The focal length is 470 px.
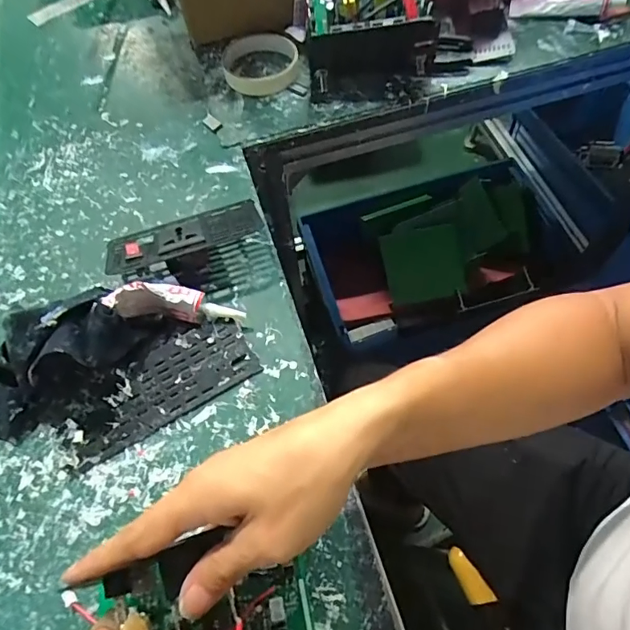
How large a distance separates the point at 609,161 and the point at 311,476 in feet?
4.621

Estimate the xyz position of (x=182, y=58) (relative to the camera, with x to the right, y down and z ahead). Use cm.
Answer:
(-15.9, -30.7, 56.4)

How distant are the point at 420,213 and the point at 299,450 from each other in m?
0.891

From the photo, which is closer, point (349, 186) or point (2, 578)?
point (2, 578)

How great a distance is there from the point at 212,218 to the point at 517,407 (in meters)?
0.294

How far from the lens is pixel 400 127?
0.532 meters

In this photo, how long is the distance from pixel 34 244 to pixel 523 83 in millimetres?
536

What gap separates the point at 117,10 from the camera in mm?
615

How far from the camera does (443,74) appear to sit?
518 mm

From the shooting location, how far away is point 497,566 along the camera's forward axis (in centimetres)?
51.4

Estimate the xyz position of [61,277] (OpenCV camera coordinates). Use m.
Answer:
(-0.224, -0.033, 0.416)

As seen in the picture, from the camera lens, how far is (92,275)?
1.370 ft

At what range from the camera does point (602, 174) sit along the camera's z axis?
50.34 inches

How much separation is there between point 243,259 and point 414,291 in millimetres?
728

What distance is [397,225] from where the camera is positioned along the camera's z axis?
3.392ft

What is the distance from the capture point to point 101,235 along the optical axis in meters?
0.439

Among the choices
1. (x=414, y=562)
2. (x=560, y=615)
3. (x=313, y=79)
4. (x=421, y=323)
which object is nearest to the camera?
(x=560, y=615)

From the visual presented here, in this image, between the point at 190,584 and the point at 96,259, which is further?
the point at 96,259

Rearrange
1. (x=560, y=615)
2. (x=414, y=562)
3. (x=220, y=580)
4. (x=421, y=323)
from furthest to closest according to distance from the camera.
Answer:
(x=421, y=323) → (x=414, y=562) → (x=560, y=615) → (x=220, y=580)

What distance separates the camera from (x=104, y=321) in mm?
343

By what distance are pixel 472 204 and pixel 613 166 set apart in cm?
53.5

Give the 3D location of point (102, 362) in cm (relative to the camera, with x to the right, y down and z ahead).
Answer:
(-15.7, 3.5, 34.8)

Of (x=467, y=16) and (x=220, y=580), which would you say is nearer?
(x=220, y=580)
